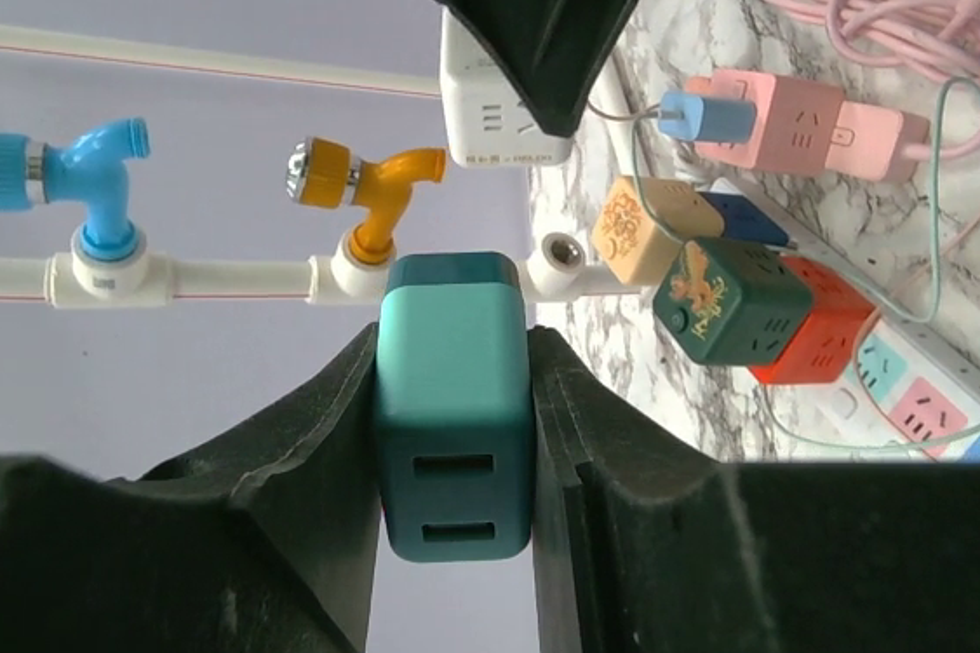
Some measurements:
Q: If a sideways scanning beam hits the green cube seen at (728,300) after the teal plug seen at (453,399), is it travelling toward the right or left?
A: right
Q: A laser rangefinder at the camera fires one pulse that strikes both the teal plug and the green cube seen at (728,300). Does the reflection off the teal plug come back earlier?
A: yes
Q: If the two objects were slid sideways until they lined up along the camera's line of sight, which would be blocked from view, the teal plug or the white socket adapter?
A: the white socket adapter
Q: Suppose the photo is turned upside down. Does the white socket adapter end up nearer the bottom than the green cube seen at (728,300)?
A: yes
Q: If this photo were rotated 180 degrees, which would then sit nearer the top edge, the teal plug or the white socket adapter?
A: the teal plug
